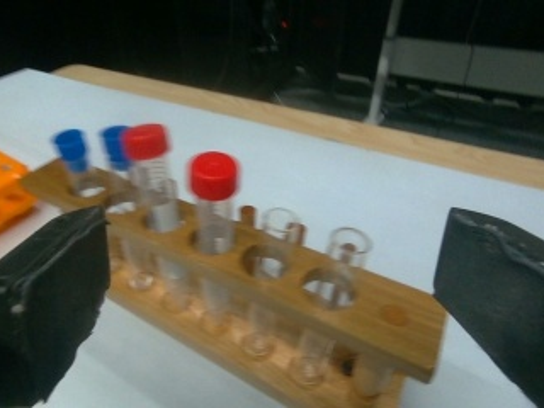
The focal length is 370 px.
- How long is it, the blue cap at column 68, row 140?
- 2.0 centimetres
